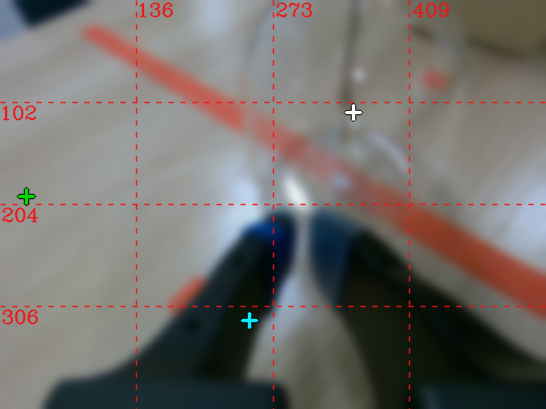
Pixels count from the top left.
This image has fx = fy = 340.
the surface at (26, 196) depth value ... 0.21 metres
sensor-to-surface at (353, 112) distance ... 0.22 metres
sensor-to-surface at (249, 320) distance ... 0.09 metres
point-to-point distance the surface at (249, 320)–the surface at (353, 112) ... 0.17 metres
